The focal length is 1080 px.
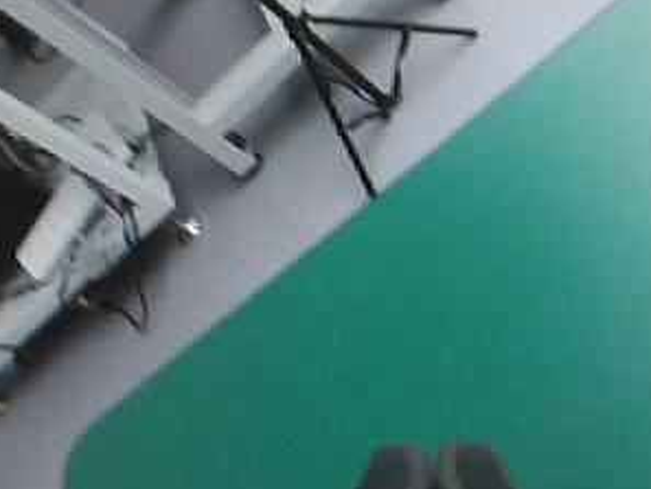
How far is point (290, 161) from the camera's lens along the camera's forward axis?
88.00 inches

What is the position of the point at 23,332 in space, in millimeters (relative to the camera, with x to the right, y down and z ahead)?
(-639, 187, 2396)

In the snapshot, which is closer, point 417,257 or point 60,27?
point 417,257

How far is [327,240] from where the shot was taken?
0.678 m

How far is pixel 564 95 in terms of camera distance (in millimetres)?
597

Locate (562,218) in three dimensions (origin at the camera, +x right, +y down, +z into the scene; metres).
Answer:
(0.123, -0.014, 0.556)

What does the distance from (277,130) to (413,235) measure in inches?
67.92

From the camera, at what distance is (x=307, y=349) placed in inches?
25.28

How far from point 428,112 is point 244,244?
0.471m

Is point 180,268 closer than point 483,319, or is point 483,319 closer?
point 483,319

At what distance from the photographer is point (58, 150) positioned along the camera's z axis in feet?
7.046

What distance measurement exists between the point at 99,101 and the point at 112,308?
51.2cm

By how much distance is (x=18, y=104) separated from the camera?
2.077 metres

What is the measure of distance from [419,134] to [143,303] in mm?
728

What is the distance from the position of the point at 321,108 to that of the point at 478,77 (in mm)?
409

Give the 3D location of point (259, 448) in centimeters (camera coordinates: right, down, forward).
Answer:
(-3.7, 11.7, 63.0)

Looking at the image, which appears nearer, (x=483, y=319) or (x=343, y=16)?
(x=483, y=319)

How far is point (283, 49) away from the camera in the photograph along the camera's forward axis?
2.201m

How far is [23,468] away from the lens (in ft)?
7.710

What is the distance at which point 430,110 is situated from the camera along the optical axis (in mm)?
2012

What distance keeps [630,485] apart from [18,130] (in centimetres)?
180.4
